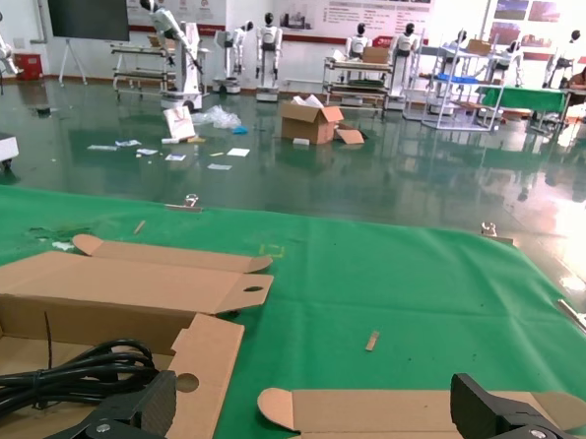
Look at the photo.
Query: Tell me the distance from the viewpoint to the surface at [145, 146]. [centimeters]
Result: 372.9 cm
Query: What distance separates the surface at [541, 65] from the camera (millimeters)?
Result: 5135 mm
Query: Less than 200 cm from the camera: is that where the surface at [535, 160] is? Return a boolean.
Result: false
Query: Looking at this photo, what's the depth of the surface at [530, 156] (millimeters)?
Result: 4237 mm
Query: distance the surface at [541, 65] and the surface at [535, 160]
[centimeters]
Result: 191.1 cm
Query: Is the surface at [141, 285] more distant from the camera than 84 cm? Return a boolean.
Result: false
